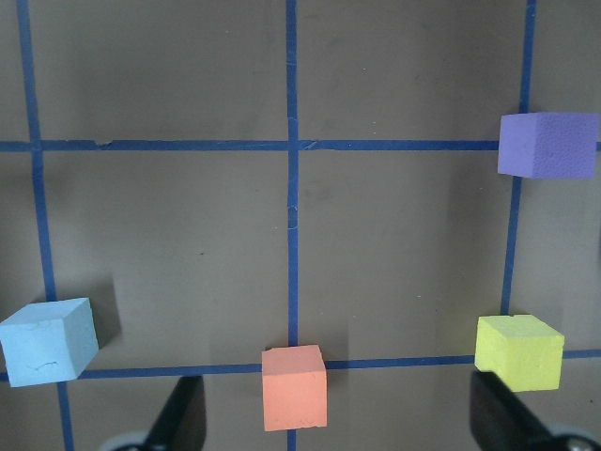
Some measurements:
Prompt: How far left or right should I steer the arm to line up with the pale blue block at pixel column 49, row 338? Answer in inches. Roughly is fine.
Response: Left by 9 in

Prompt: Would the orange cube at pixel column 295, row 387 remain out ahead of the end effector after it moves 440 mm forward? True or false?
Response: False

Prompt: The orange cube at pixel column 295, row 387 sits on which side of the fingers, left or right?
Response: Left

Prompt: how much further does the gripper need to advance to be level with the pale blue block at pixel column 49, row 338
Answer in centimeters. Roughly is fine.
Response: Around 22 cm

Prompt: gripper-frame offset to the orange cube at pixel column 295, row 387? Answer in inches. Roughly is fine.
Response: Left by 1 in; down by 5 in; forward by 10 in

